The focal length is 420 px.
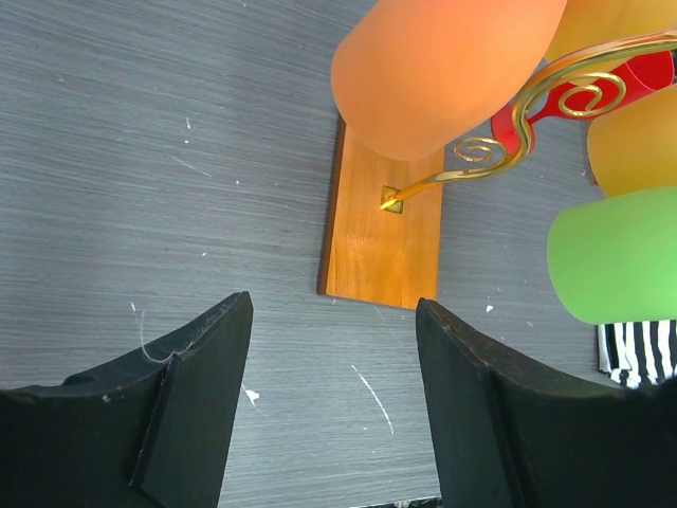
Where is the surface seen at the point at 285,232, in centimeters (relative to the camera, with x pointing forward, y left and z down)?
(38.8, 5.0, -2.2)

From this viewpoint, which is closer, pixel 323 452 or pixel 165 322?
pixel 165 322

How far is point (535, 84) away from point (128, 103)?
0.316m

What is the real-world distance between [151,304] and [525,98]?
1.006 feet

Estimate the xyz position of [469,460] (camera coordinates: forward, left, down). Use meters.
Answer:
(0.090, -0.029, 0.045)

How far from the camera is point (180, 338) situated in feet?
0.327

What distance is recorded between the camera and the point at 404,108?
20.0 cm

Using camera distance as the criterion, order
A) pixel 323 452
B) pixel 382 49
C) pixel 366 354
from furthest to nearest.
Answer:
pixel 366 354
pixel 323 452
pixel 382 49

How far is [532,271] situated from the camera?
0.509 meters

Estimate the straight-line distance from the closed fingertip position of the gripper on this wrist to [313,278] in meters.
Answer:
0.244

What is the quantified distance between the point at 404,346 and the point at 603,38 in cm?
29.9

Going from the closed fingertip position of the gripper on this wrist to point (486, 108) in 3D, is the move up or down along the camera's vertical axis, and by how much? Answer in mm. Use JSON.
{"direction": "up", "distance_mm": 84}

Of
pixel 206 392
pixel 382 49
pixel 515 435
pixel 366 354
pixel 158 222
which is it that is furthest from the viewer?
pixel 366 354

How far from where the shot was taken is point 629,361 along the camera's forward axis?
536mm

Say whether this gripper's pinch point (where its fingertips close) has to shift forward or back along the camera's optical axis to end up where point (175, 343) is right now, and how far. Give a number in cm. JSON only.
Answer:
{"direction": "back", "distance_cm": 5.3}

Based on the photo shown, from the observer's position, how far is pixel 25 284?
0.301 meters

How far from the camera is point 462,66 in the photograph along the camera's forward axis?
6.54 inches

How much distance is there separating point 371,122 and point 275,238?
0.616 feet

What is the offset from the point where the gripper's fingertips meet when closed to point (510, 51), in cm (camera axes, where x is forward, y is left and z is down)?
(0.8, -6.8, -9.5)

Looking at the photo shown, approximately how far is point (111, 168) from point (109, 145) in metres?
0.020

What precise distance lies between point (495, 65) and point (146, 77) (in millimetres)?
315

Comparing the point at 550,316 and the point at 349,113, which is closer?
the point at 349,113

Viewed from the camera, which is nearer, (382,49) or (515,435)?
(515,435)

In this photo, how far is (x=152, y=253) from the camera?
1.113 feet

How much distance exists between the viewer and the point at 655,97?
27.2cm

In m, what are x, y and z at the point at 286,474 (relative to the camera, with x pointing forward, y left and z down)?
(0.353, 0.045, 0.187)

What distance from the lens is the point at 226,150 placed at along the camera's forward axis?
0.378 m
